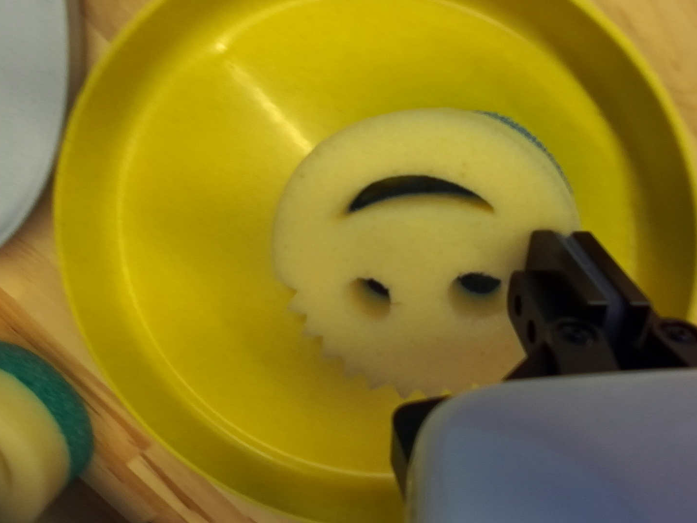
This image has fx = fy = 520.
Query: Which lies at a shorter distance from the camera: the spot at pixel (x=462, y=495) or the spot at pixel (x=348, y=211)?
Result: spot at pixel (x=462, y=495)
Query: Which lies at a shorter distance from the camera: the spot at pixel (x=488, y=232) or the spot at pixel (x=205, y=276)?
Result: spot at pixel (x=488, y=232)
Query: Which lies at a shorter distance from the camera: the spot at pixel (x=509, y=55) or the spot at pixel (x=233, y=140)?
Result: spot at pixel (x=509, y=55)
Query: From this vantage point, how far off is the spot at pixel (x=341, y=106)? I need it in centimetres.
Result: 19.7
